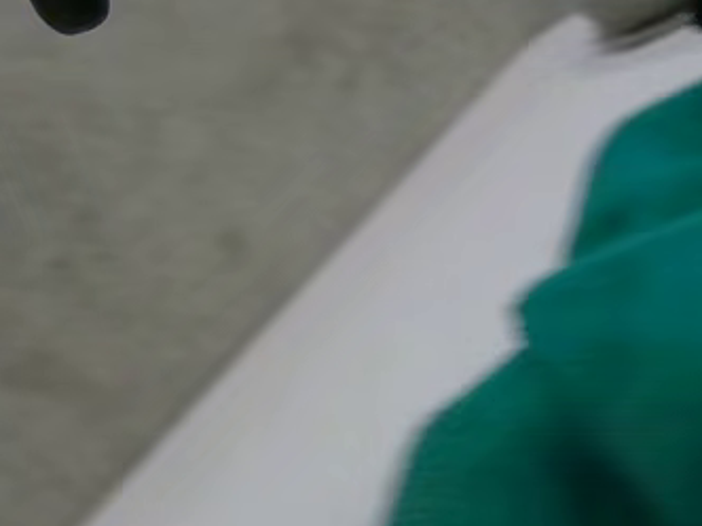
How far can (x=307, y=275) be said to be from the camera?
0.75 meters

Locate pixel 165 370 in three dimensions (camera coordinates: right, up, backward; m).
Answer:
(-0.146, -0.085, -0.677)

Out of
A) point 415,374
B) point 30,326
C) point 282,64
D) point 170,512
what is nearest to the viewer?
point 415,374

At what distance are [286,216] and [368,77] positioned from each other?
0.565ft

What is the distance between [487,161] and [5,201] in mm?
366

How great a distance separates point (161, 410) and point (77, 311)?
0.10 metres

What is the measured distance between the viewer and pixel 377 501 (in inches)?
13.50

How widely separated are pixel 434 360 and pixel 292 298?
334 millimetres

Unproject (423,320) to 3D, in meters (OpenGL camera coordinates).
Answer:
(0.041, -0.031, -0.464)

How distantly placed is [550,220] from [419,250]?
0.14m

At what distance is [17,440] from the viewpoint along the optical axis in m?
0.62

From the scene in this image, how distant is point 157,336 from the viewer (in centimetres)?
67.6

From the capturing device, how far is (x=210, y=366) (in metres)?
0.69

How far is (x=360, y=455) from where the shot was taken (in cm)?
38.7

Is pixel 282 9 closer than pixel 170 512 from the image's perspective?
No

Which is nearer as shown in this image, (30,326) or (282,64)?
(30,326)

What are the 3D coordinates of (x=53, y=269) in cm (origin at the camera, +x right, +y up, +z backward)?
(-22.5, -0.4, -64.4)

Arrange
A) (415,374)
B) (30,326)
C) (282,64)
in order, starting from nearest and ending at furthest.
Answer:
(415,374) → (30,326) → (282,64)

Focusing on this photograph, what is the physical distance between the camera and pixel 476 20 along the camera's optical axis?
0.89 metres

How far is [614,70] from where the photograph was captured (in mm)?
585

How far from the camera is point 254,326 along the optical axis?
0.72 m

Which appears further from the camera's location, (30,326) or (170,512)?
(30,326)

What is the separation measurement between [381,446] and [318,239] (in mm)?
396
